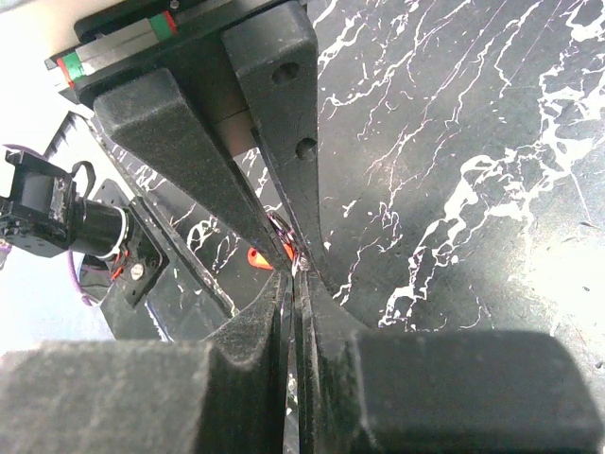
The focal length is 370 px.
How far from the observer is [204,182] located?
12.0 cm

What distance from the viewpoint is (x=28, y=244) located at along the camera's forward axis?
0.357 meters

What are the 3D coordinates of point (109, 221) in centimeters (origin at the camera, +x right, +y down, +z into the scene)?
(-22.0, -1.0, 41.9)

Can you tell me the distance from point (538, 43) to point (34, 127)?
716 millimetres

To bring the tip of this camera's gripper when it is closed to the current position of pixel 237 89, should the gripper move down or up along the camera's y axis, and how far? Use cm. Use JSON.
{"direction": "up", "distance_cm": 6.2}

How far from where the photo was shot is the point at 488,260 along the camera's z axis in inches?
9.24

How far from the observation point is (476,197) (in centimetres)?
24.9

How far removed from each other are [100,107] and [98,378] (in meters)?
0.078

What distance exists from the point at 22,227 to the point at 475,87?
1.326 ft

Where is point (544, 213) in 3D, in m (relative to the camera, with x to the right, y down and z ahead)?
(0.147, -0.011, 0.225)

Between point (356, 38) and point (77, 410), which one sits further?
point (356, 38)

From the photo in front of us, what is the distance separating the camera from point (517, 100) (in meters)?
0.251

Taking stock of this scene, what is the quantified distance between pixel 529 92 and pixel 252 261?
0.246m

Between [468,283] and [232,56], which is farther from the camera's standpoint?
[468,283]

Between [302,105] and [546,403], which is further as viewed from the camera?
[302,105]

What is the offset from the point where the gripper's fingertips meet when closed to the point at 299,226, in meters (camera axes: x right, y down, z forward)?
(0.006, -0.018, 0.002)

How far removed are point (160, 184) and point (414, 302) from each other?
0.332 meters

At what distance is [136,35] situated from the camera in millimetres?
89

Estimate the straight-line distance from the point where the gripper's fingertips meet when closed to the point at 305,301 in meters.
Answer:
0.040

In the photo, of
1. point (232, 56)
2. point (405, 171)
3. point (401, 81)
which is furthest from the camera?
point (401, 81)

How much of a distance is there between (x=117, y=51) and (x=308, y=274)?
90mm

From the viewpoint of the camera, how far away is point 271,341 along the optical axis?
0.083 metres

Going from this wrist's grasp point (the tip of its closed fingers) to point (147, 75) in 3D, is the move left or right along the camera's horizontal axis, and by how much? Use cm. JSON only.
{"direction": "left", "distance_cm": 3.0}

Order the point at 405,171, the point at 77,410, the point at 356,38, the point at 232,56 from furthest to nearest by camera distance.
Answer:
the point at 356,38, the point at 405,171, the point at 232,56, the point at 77,410

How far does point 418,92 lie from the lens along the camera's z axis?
0.960 ft

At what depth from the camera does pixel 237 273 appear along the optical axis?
343 mm

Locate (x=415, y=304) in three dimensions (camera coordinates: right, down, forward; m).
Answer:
(0.076, 0.050, 0.252)
